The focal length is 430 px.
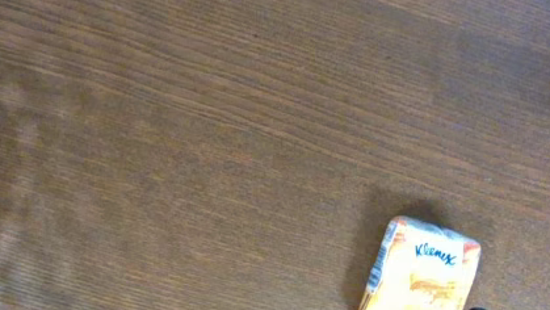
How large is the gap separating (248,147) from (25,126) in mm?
138

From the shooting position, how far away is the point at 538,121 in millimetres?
290

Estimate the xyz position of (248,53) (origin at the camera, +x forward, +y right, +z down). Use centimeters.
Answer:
(27.2, -1.7, -6.4)

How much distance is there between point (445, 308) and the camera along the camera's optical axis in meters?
0.245

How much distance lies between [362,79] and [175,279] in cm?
17.3

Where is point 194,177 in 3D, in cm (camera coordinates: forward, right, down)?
(26.4, -5.0, 1.4)

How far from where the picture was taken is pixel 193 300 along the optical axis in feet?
0.852

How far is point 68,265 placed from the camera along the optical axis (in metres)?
0.253

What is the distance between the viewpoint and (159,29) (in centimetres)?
26.7

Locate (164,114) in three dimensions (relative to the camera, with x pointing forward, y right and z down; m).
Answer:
(0.265, -0.069, -0.025)

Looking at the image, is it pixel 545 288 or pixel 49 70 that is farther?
pixel 545 288

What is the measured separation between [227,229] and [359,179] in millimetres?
89

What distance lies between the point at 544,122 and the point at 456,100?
62 mm

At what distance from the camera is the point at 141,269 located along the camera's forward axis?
0.845ft

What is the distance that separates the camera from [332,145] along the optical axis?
27.5 centimetres

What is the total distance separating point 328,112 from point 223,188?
82mm

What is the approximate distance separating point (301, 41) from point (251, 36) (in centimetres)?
3.2

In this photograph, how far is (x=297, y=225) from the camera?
0.269 m

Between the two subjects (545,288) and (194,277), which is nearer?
(194,277)

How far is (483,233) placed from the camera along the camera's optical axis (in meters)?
0.282
